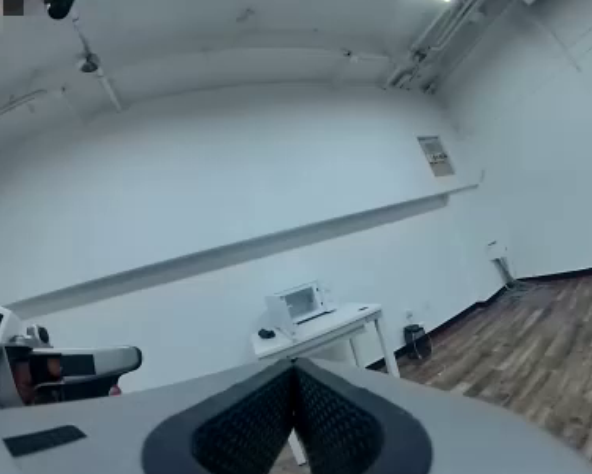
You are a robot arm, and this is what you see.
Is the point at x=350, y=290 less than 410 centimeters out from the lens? Yes.
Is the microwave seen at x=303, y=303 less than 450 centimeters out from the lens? Yes.
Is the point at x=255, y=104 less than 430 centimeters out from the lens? Yes.
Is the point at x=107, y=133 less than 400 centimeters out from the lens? Yes.
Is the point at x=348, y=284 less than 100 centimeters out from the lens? No.
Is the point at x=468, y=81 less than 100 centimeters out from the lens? No.
